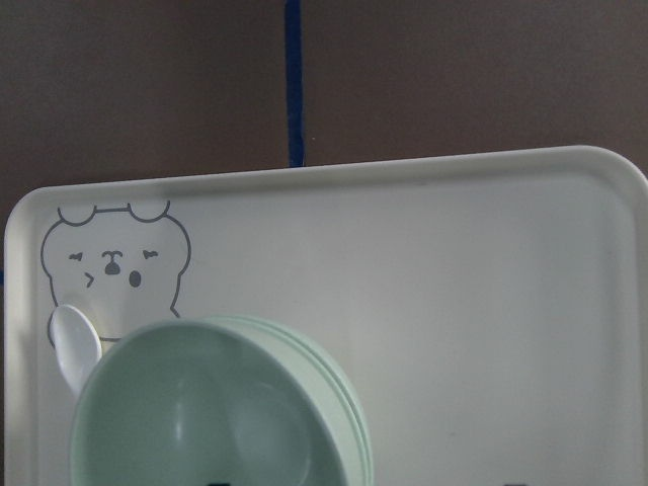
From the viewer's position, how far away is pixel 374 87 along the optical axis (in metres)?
0.267

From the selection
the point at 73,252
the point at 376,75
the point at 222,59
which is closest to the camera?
the point at 376,75

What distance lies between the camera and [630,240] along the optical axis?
0.756 ft

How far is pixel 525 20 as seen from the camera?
24.8cm

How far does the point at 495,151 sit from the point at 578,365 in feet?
0.382

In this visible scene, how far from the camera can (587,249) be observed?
0.235m

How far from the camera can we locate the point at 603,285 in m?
0.233

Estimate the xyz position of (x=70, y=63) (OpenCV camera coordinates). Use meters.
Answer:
(-0.174, -0.122, 0.319)

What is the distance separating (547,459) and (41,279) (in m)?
0.326

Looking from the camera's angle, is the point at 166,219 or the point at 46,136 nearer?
the point at 166,219

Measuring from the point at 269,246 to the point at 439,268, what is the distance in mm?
98

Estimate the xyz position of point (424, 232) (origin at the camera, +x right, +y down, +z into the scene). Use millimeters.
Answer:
(54, -5, 255)

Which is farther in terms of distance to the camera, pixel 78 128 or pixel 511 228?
pixel 78 128

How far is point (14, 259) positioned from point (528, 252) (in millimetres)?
322

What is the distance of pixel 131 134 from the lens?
305mm

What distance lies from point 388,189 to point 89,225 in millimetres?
197

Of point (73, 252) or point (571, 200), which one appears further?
point (73, 252)

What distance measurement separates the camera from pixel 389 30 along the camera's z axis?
10.45 inches

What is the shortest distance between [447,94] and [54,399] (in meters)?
0.313

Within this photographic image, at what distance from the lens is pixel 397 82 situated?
0.263m

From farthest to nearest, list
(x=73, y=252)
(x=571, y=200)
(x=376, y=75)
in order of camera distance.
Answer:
(x=73, y=252)
(x=376, y=75)
(x=571, y=200)

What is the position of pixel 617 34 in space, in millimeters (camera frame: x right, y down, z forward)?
(148, -105, 237)

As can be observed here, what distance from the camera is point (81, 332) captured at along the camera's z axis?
29.8 cm
